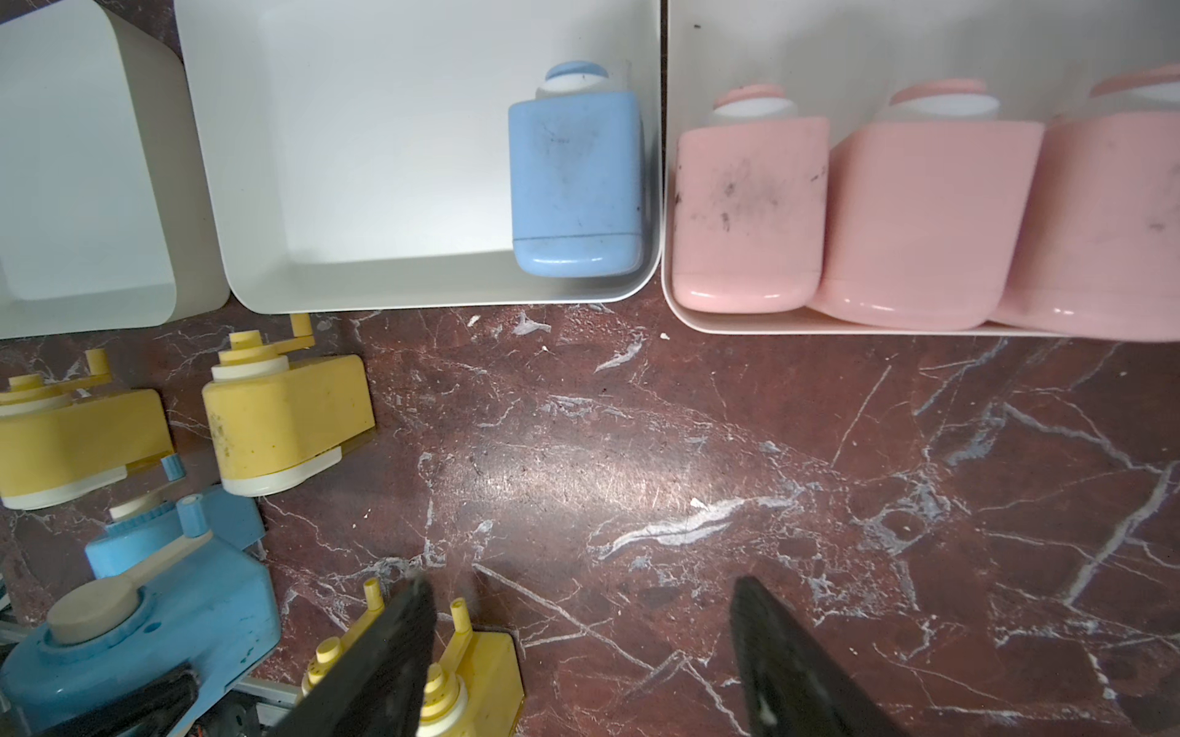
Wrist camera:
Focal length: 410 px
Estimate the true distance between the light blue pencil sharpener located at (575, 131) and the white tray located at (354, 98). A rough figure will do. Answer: About 19 centimetres apart.
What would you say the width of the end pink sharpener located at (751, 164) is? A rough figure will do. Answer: About 5 centimetres.
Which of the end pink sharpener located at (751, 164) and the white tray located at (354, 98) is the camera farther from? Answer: Farther: the white tray
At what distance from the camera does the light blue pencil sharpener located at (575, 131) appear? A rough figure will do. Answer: Looks like 16 centimetres.
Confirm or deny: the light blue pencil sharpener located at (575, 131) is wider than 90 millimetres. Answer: No
